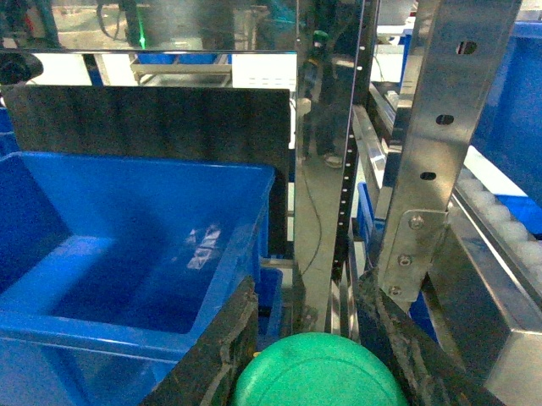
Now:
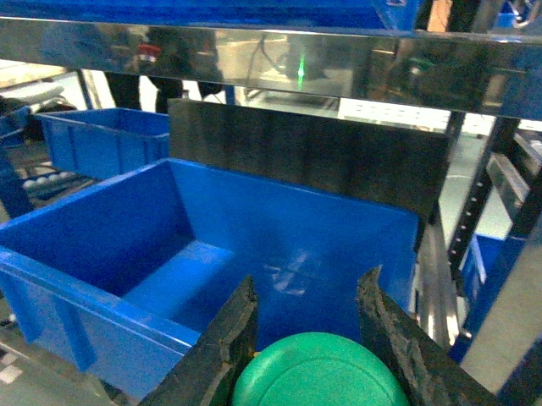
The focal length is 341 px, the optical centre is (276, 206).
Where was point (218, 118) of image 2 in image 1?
[63, 102]
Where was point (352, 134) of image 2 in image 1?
[200, 99]
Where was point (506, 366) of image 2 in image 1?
[325, 276]
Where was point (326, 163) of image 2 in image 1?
[183, 132]
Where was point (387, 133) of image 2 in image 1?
[232, 93]
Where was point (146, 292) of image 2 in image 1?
[15, 297]
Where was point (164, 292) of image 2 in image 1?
[37, 293]
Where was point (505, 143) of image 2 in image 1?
[363, 95]
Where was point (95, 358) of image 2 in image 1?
out of view
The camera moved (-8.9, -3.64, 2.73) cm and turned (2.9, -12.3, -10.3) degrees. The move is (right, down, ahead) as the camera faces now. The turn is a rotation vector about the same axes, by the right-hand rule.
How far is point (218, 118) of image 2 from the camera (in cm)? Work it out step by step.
In image 1: (63, 102)
Lens distortion: small
Corrected for the turn = (63, 102) rotated by (-2.9, 12.3, 10.3) degrees = (173, 103)
Parallax in x = 173 − 218 = -45 px
Pixels from centre = 173 − 276 = -103 px
Depth = (focal length × move right − pixels from centre × move ahead) ÷ parallax = (341 × (-8.9) − (-103) × 2.73) ÷ (-45) = (-3034.9 − (-281.19)) ÷ (-45) = -2753.71 ÷ (-45) = 61.2 cm
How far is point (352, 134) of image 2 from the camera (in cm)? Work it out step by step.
In image 1: (200, 99)
Lens distortion: small
Corrected for the turn = (200, 99) rotated by (-2.9, 12.3, 10.3) degrees = (293, 114)
Parallax in x = 293 − 352 = -59 px
Pixels from centre = 293 − 276 = 17 px
Depth = (focal length × move right − pixels from centre × move ahead) ÷ parallax = (341 × (-8.9) − 17 × 2.73) ÷ (-59) = (-3034.9 − 46.41) ÷ (-59) = -3081.31 ÷ (-59) = 52.2 cm
